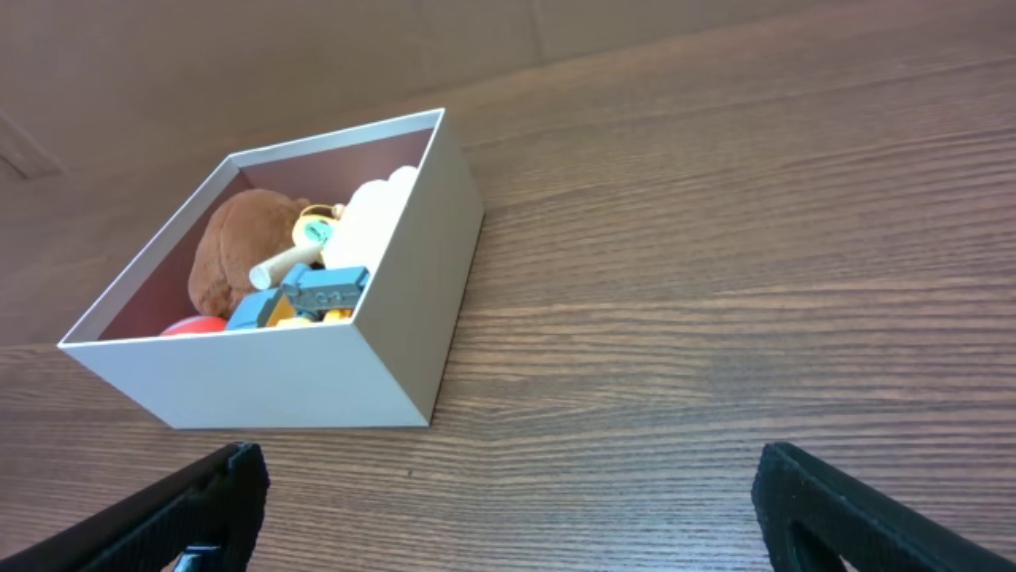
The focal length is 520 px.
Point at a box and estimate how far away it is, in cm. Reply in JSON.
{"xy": [346, 374], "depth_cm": 25.4}
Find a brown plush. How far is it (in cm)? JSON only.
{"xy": [248, 232], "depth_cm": 34.0}
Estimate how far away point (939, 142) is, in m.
0.330
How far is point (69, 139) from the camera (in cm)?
79.4
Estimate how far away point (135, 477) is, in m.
0.317
